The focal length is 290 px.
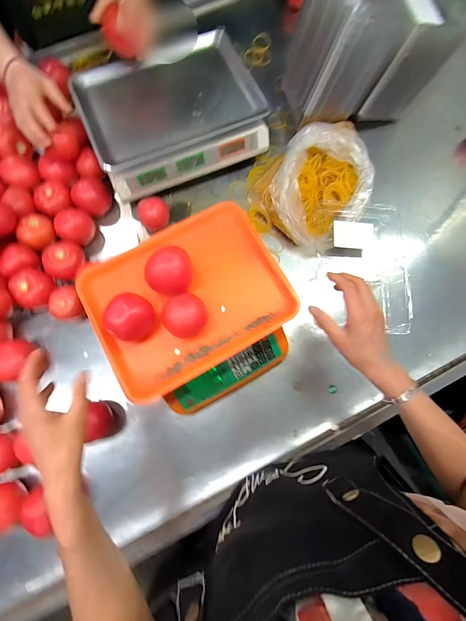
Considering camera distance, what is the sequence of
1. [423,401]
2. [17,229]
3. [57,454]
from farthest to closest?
[17,229]
[423,401]
[57,454]

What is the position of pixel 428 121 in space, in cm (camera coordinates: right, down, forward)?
(49.3, -47.6, 72.5)

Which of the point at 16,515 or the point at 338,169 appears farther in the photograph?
the point at 338,169

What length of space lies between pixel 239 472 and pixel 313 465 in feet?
0.656

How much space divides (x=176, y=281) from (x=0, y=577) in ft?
1.848

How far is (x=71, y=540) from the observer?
1.009ft

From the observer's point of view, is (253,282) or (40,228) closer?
(253,282)

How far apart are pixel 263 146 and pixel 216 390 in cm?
51.4

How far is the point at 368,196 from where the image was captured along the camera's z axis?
60.4 cm

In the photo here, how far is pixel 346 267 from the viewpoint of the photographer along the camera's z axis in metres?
0.620

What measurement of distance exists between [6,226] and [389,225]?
0.748m

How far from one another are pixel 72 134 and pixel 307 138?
1.543ft

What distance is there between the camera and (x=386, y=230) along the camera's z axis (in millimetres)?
609

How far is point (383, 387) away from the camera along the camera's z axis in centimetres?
37.5

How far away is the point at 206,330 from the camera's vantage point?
454 millimetres

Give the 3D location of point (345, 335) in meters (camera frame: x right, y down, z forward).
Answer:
(0.150, 0.033, 0.384)

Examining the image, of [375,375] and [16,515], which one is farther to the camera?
[16,515]

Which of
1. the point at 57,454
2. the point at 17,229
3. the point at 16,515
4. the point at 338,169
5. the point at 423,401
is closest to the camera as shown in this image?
the point at 57,454

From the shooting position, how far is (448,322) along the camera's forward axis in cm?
58.5

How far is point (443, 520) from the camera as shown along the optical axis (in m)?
0.215

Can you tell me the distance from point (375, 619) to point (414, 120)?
0.953m

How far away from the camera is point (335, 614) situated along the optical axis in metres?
0.188

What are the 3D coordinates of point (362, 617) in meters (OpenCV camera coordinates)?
(0.080, 0.191, 0.179)
